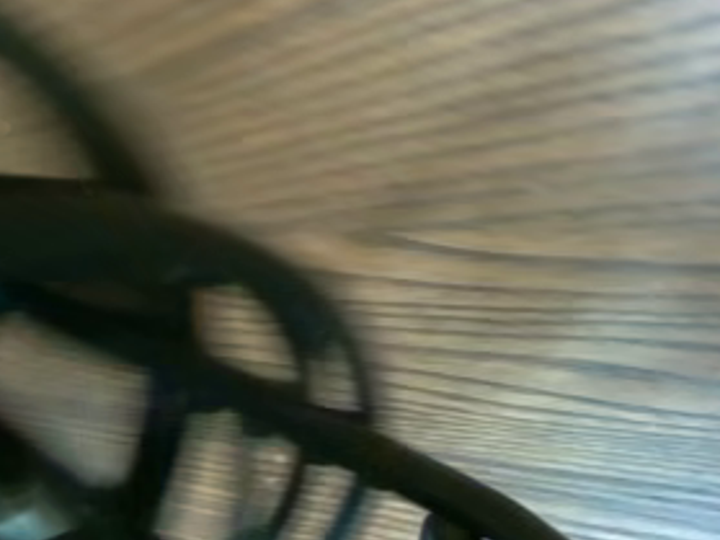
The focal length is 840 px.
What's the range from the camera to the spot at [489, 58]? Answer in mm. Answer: roughly 254 millimetres
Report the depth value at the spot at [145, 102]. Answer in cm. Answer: roughly 31.5 centimetres
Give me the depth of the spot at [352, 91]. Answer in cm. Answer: roughly 27.5 centimetres
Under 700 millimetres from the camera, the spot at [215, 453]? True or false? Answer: true
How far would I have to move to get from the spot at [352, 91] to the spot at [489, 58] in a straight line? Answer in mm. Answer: roughly 46 millimetres
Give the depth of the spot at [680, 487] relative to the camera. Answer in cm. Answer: roughly 25.1 centimetres
